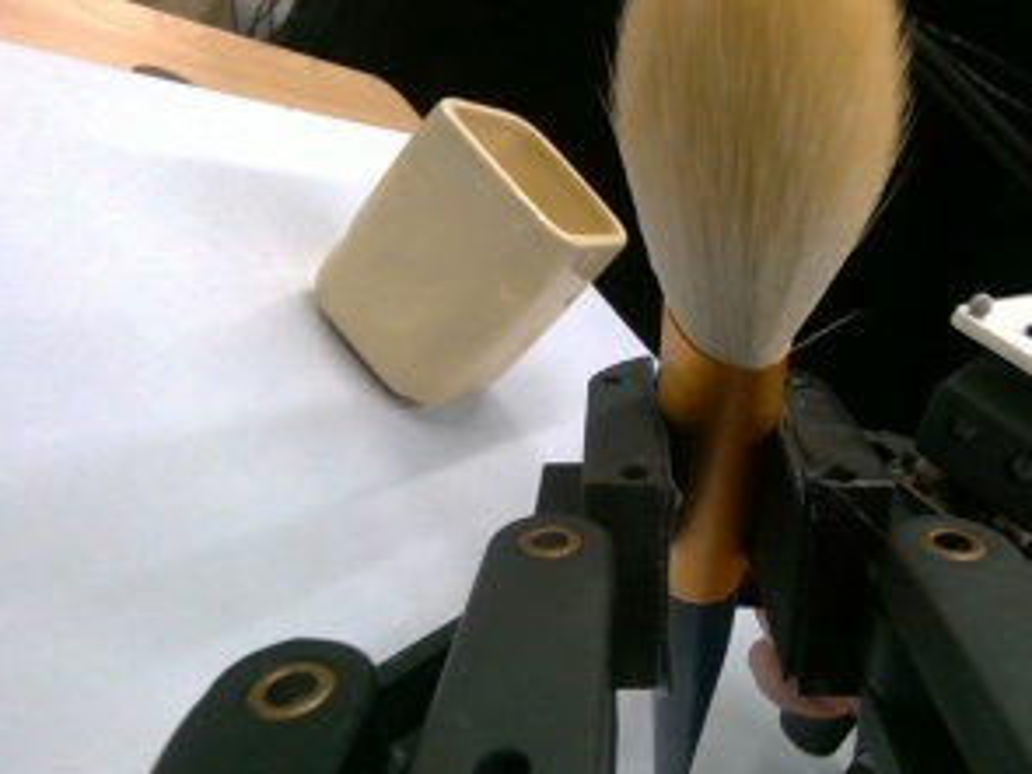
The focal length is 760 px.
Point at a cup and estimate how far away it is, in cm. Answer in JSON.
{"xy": [484, 236], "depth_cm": 29.7}
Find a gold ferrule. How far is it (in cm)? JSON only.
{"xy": [715, 397], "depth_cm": 9.3}
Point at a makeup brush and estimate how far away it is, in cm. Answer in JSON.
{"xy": [757, 78], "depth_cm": 7.3}
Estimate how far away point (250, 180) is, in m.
0.368
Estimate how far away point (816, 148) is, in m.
0.075
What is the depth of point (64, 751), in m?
0.175
